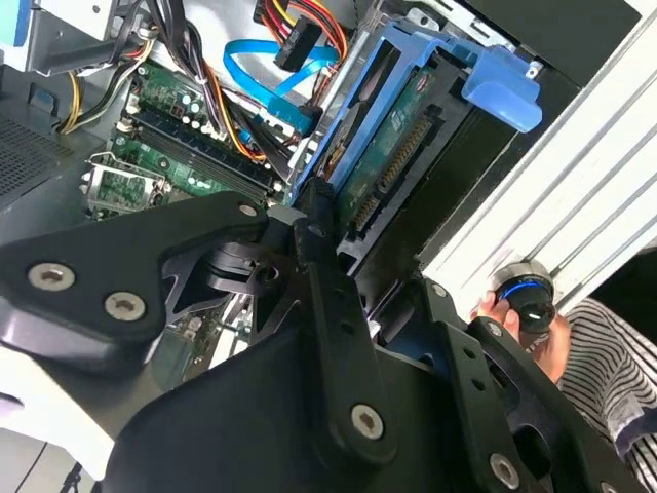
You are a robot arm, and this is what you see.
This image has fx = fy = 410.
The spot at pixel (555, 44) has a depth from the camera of 18.7cm.
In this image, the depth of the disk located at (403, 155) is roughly 11.7cm.
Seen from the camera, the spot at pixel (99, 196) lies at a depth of 40.2cm.
